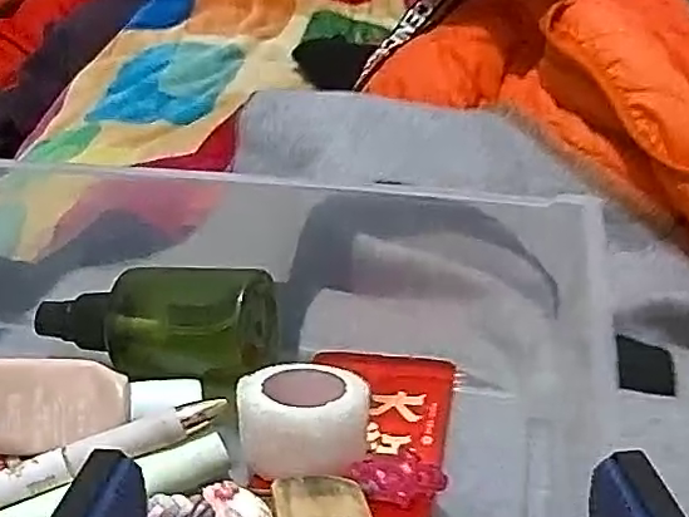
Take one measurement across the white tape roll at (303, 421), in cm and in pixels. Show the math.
Actual span ≈ 3.7 cm
Edge pixels: (239, 424), (368, 415)
Apparent span = √((368 − 239)² + (424 − 415)²) = 129 px
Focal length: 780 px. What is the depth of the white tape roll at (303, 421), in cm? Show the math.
Distance = focal length × actual span ÷ apparent span = 780 × 3.7 ÷ 129 = 22.4 cm
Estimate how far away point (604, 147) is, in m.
0.46
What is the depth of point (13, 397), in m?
0.23
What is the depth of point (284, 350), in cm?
29.2
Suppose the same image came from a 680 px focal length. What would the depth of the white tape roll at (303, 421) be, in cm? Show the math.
Distance = focal length × actual span ÷ apparent span = 680 × 3.7 ÷ 129 = 19.5 cm
